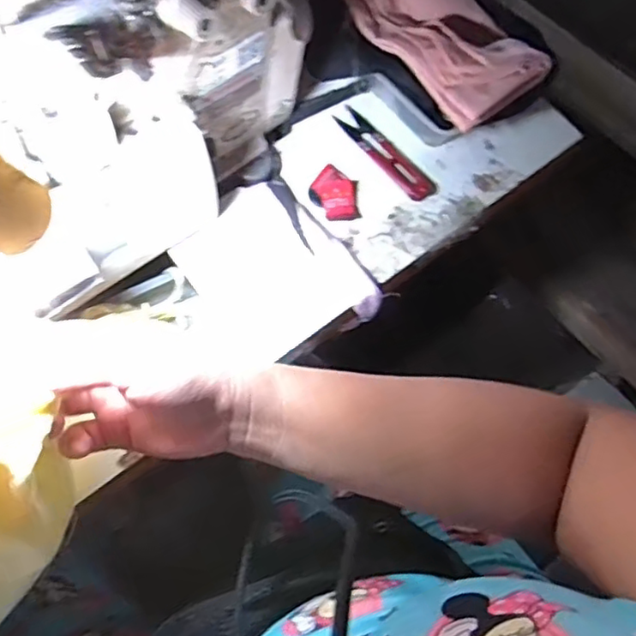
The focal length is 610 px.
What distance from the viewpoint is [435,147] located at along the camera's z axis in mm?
511

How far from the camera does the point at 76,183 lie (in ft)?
1.125

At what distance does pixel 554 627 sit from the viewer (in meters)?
0.231

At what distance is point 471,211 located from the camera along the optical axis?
0.500m

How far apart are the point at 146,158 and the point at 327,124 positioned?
0.189 metres

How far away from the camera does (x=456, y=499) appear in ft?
1.106

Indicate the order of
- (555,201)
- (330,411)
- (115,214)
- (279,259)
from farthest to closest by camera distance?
(555,201) > (279,259) > (115,214) > (330,411)

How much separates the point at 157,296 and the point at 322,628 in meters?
0.276

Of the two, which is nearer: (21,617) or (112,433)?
(112,433)

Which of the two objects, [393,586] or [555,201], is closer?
[393,586]

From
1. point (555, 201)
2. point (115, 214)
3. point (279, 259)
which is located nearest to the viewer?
point (115, 214)

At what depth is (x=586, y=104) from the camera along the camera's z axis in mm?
852

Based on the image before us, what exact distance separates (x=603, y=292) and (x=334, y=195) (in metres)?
0.426

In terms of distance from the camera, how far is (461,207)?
19.66 inches

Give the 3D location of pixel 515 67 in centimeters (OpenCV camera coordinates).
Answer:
(14.9, -19.2, 47.4)

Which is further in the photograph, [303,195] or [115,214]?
[303,195]

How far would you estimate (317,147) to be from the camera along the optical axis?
499mm

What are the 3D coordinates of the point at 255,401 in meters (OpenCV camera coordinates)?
(-0.033, 0.043, 0.316)

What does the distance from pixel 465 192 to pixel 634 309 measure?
367 millimetres

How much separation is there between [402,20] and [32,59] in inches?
12.85

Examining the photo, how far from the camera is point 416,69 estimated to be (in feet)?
1.560

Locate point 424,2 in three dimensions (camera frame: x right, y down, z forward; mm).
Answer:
(86, -259, 503)

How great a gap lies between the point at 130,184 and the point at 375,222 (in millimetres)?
197
